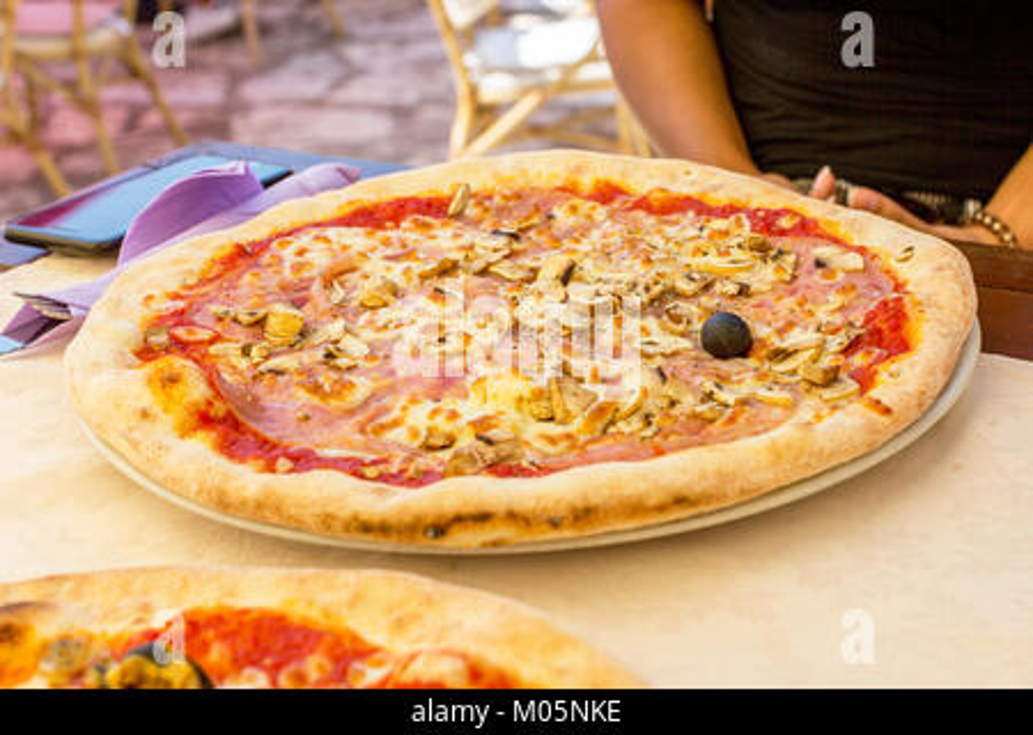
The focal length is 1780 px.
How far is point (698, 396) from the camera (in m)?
0.631
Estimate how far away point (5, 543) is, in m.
0.585
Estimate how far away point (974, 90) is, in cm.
88.3
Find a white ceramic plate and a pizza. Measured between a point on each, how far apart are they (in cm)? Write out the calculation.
White ceramic plate: pixel (607, 538), depth: about 55.6 cm
Pizza: pixel (522, 352), depth: about 66.6 cm
Difference across the image: about 6.4 cm
Depth difference = 66.6 - 55.6 = 11.0 cm
Total distance = sqrt(difference across the image^2 + depth difference^2) = sqrt(6.4^2 + 11.0^2) = 12.7 cm
